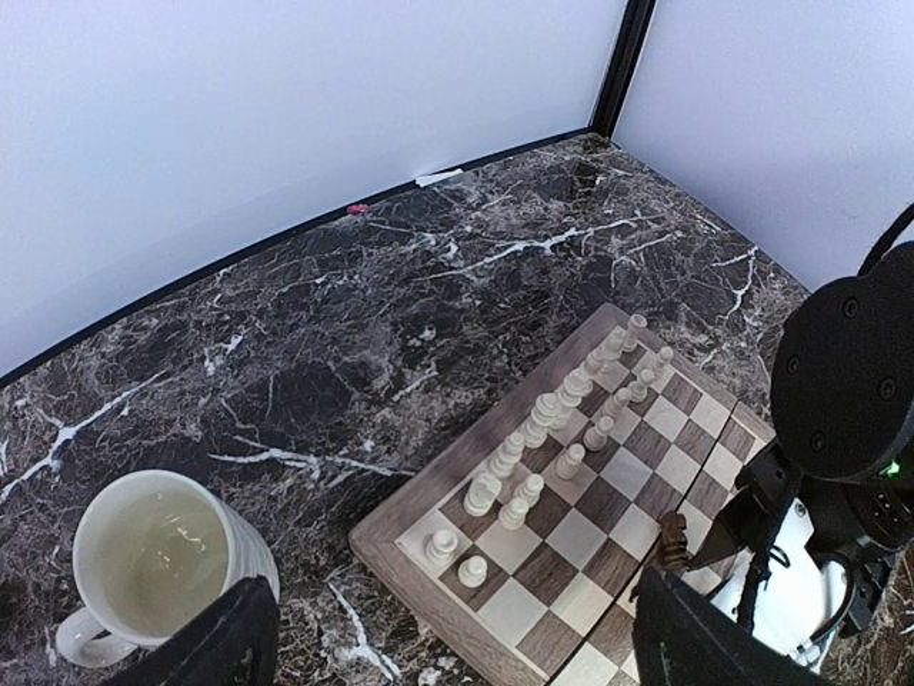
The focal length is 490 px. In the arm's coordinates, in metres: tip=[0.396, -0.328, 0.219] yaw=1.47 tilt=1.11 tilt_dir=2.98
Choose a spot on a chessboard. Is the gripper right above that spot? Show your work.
Chessboard: pixel (550, 613)
Where the gripper would land: (412, 657)
Offset right in the picture ≈ 0.078 m
Offset up in the picture ≈ 0.023 m
Picture right, in the arm's axes = (cos(yaw), sin(yaw)) = (cos(1.47), sin(1.47)) = (0.101, 0.995)
Picture up, in the arm's axes = (-sin(yaw), cos(yaw)) = (-0.995, 0.101)
Move = offset right · picture right + offset up · picture up = 0.078 · (0.101, 0.995) + 0.023 · (-0.995, 0.101) = (-0.015, 0.080) m
Target = tip + move = (0.396, -0.328) + (-0.015, 0.080) = (0.381, -0.248) m
Distance to move = √((-0.015)² + 0.080²) = 0.081 m
Lined up (within 0.02 m)? 0.081 ≥ 0.02, so no
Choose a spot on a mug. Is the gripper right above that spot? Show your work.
Mug: pixel (160, 546)
Where the gripper would land: (412, 657)
Offset right in the picture ≈ -0.159 m
Offset up in the picture ≈ 0.047 m
Picture right, in the arm's axes = (cos(yaw), sin(yaw)) = (cos(1.47), sin(1.47)) = (0.101, 0.995)
Picture up, in the arm's axes = (-sin(yaw), cos(yaw)) = (-0.995, 0.101)
Move = offset right · picture right + offset up · picture up = -0.159 · (0.101, 0.995) + 0.047 · (-0.995, 0.101) = (-0.063, -0.153) m
Target = tip + move = (0.396, -0.328) + (-0.063, -0.153) = (0.333, -0.481) m
Distance to move = √((-0.063)² + (-0.153)²) = 0.165 m
Lined up (within 0.02 m)? 0.165 ≥ 0.02, so no
